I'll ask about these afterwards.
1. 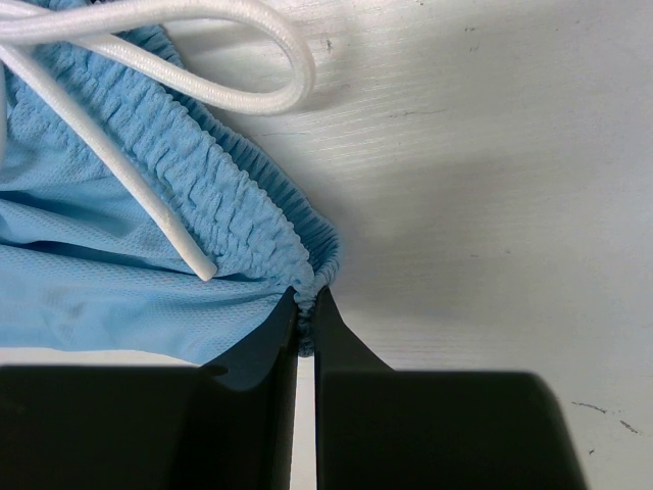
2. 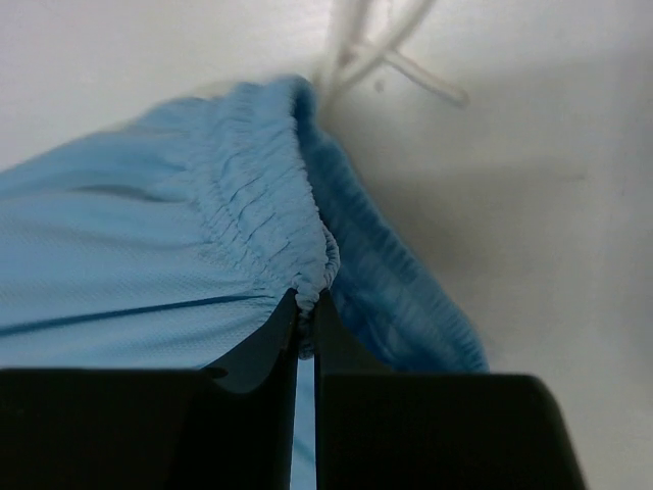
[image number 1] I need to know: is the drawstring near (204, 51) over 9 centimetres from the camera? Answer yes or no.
Yes
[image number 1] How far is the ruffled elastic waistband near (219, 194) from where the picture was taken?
14.5 centimetres
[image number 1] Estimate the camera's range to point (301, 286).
14.4 centimetres
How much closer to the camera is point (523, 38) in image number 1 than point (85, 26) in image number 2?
8.9 centimetres
